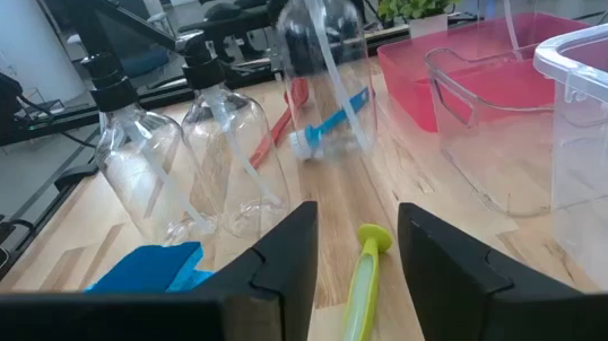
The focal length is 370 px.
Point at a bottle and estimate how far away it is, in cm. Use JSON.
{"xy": [144, 133], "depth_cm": 29.7}
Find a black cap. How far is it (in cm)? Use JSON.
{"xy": [113, 94], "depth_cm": 28.1}
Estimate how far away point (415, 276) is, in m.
0.090
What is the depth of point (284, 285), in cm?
6.0
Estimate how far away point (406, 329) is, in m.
0.237
